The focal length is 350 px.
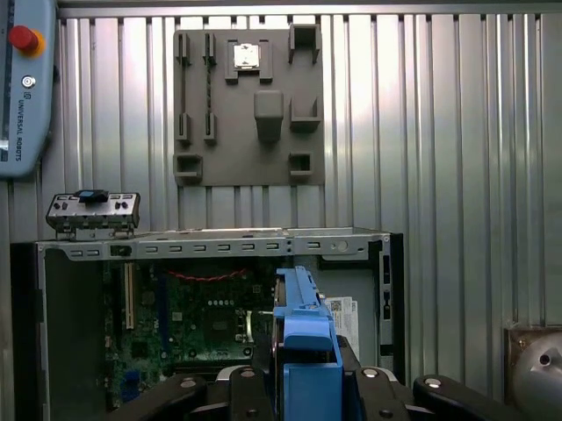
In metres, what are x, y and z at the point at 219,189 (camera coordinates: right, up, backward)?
(-0.085, 0.035, -0.485)

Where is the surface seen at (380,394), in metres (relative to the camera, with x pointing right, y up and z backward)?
(0.029, -0.052, -0.100)

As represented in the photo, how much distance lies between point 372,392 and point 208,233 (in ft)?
1.080

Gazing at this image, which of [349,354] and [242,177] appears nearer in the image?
[349,354]

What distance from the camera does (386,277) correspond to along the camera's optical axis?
12.71 inches

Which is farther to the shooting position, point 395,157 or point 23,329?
point 395,157

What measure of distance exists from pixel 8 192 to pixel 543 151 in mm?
766

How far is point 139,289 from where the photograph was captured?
463 mm

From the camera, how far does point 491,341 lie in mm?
496

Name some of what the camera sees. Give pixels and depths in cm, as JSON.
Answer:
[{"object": "teach pendant", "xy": [22, 88], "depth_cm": 44.7}]

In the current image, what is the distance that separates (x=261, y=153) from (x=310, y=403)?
1.292 feet

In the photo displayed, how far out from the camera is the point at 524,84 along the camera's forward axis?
0.498 m

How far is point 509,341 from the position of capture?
1.612ft

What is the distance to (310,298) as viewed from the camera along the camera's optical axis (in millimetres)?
166

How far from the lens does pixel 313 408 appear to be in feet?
0.394

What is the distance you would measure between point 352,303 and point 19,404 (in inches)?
12.52

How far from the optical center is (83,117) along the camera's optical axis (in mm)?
485

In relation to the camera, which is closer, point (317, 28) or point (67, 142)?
point (317, 28)
